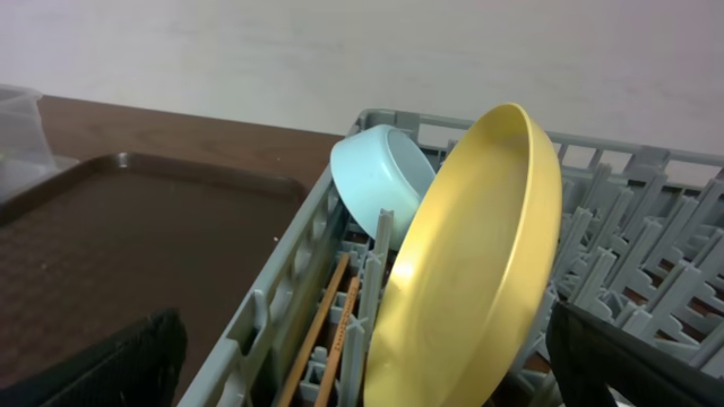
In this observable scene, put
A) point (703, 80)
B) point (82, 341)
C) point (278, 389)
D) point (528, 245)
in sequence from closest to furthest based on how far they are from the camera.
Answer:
point (528, 245)
point (278, 389)
point (82, 341)
point (703, 80)

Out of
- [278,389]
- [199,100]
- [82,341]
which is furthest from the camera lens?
[199,100]

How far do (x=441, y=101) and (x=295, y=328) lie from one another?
439 mm

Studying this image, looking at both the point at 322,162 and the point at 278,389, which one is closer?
the point at 278,389

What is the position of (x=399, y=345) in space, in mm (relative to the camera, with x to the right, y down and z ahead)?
(29, 100, 256)

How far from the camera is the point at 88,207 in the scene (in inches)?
16.15

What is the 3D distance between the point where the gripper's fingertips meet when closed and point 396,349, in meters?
0.176

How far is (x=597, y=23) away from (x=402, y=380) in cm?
52.8

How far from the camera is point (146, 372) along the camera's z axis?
8.1 cm

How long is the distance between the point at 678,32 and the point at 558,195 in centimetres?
54.5

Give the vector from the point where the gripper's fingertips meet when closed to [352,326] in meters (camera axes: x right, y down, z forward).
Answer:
(-0.003, 0.030, 0.096)

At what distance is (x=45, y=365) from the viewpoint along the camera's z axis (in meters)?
0.255

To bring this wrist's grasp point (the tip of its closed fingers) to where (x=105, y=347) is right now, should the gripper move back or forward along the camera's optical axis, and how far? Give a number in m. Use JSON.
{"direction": "back", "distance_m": 0.025}

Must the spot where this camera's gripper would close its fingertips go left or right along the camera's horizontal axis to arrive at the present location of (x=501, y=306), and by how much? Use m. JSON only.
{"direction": "right", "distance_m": 0.044}

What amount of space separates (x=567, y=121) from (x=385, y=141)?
0.402m

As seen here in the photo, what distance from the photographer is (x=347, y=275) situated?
1.120 feet

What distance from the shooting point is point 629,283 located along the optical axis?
35.8cm

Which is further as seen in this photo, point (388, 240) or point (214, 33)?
point (214, 33)

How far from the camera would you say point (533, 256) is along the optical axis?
0.116 metres

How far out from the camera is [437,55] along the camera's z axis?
0.541 meters

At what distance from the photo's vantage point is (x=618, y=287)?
334 mm

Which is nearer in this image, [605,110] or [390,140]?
[390,140]

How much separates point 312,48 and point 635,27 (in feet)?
1.465

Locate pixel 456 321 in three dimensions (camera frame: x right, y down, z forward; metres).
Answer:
(0.058, 0.071, 0.216)

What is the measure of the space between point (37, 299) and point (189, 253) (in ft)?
0.391

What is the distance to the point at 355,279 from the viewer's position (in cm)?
32.3

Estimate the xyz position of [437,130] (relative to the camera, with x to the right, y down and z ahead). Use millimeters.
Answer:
(106, -96, 495)
